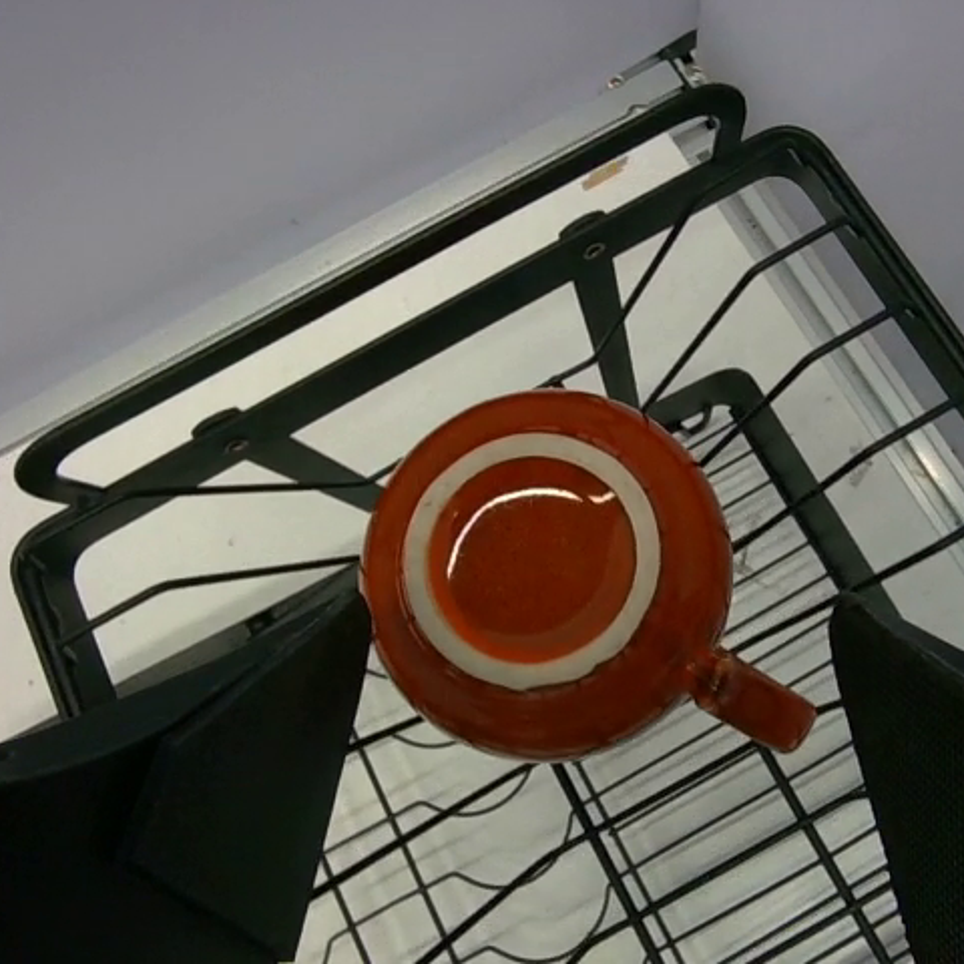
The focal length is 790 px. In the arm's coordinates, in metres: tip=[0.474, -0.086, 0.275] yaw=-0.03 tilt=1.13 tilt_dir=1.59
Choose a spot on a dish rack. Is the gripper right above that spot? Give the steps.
Dish rack: pixel (689, 844)
Spot straight below the gripper: (594, 590)
Offset right in the picture ≈ 0.019 m
Offset up in the picture ≈ -0.087 m
Picture right, in the arm's axes = (cos(yaw), sin(yaw)) = (cos(-0.03), sin(-0.03)) = (1.000, -0.030)
Picture up, in the arm's axes = (-sin(yaw), cos(yaw)) = (0.030, 1.000)
Move = offset right * picture right + offset up * picture up = 0.019 * (1.000, -0.030) + (-0.087) * (0.030, 1.000) = (0.016, -0.088) m
Goal = tip + move = (0.474, -0.086) + (0.016, -0.088) = (0.490, -0.174) m
Distance to move = sqrt(0.016^2 + (-0.088)^2) = 0.089 m
Lined up (within 0.02 m)? 0.089 >= 0.02, so no
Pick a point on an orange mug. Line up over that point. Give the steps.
Orange mug: pixel (547, 557)
Spot straight below the gripper: (594, 590)
Offset right in the picture ≈ -0.009 m
Offset up in the picture ≈ 0.006 m
Picture right, in the arm's axes = (cos(yaw), sin(yaw)) = (cos(-0.03), sin(-0.03)) = (1.000, -0.030)
Picture up, in the arm's axes = (-sin(yaw), cos(yaw)) = (0.030, 1.000)
Move = offset right * picture right + offset up * picture up = -0.009 * (1.000, -0.030) + 0.006 * (0.030, 1.000) = (-0.009, 0.006) m
Goal = tip + move = (0.474, -0.086) + (-0.009, 0.006) = (0.465, -0.080) m
Distance to move = sqrt((-0.009)^2 + 0.006^2) = 0.011 m
Lined up before moving (within 0.02 m)? 0.011 < 0.02, so yes
